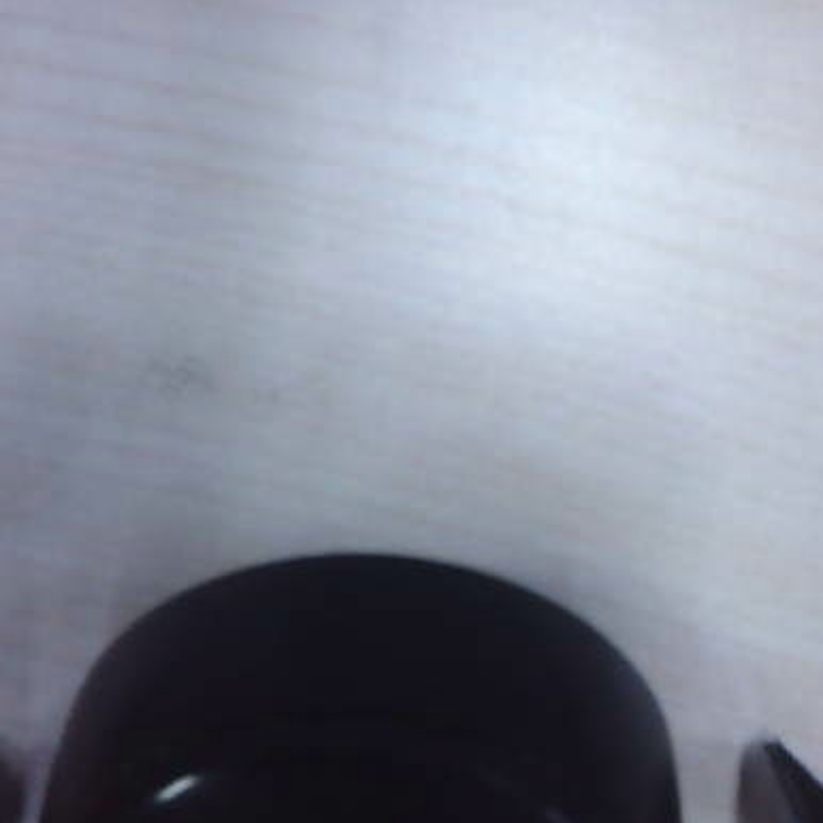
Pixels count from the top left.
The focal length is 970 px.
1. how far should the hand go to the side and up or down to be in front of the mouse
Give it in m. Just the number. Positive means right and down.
(+0.000, -0.021)
